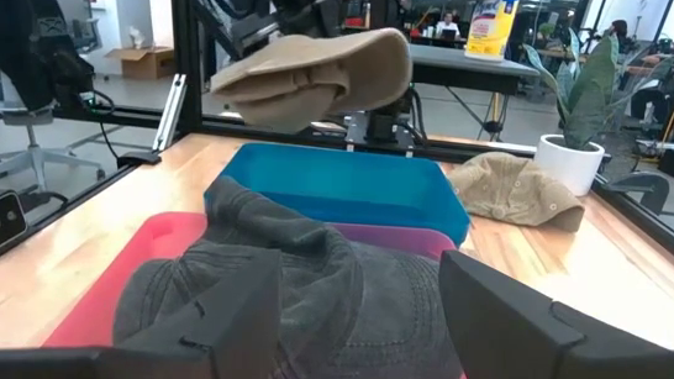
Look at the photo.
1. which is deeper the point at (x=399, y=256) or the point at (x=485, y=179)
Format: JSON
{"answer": "point at (x=485, y=179)"}
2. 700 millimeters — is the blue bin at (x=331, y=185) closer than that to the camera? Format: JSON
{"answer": true}
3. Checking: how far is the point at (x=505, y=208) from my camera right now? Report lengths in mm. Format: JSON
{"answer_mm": 547}
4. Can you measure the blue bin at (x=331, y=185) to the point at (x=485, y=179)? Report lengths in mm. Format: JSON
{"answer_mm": 222}
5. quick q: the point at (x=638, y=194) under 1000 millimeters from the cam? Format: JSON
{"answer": true}
